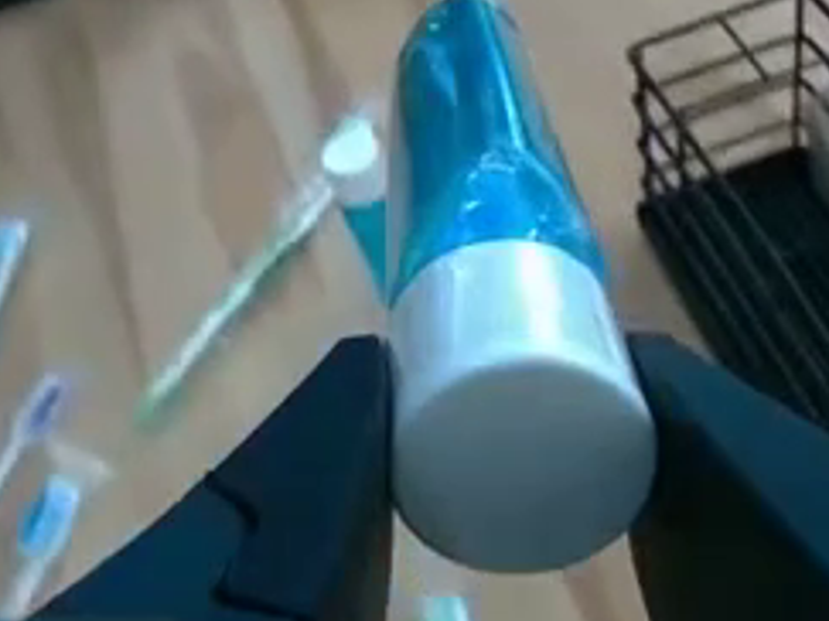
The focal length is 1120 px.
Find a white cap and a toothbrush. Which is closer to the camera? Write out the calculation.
White cap: at (520, 404), depth ≈ 9.0 cm
Toothbrush: at (5, 243), depth ≈ 55.5 cm
Comparison: 9.0 < 55.5
Closer: white cap
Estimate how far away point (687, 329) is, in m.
0.439
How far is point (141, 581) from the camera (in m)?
0.062
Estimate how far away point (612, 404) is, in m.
0.090
